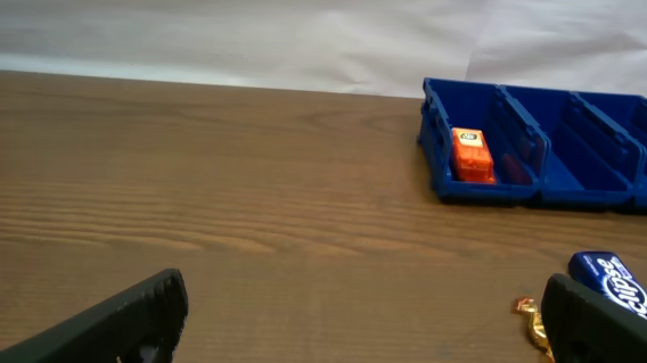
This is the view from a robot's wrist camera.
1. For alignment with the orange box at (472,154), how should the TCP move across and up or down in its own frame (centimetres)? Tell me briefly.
You'd move 10.5 centimeters right and 9.8 centimeters down.
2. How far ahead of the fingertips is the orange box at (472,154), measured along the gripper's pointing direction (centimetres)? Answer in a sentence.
Measured along the approach axis, the fingertips are short of the orange box by 29.3 centimeters.
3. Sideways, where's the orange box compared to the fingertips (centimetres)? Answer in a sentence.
With respect to the gripper tips, the lateral displacement of the orange box is 10.5 centimeters right.
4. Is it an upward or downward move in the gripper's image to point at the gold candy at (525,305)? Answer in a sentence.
For the fingers to point right at the gold candy at (525,305), the wrist-cam view says move down.
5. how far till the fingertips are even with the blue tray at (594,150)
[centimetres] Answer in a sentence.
Along the tool axis, the blue tray at (594,150) sits beyond the tool tip by 33.2 centimeters.
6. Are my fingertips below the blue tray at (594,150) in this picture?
Yes.
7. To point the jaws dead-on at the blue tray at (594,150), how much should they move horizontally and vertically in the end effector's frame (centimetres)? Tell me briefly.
The gripper should go 25.5 centimeters right and 10.8 centimeters down.
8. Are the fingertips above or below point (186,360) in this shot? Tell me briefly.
In the shot, the fingertips are above point (186,360).
